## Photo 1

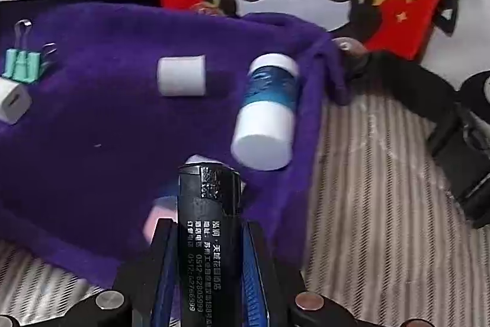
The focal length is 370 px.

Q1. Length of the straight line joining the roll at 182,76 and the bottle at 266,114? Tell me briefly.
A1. The 3D distance between the roll at 182,76 and the bottle at 266,114 comes to 73 mm.

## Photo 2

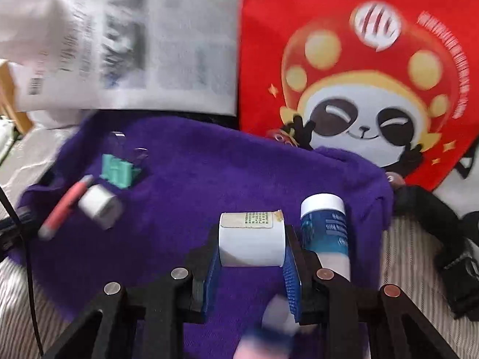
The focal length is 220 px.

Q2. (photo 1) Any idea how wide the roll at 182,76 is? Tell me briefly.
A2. The roll at 182,76 has a width of 35 mm.

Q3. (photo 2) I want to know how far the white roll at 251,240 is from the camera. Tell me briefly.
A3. Looking through the camera, the white roll at 251,240 is about 98 mm away.

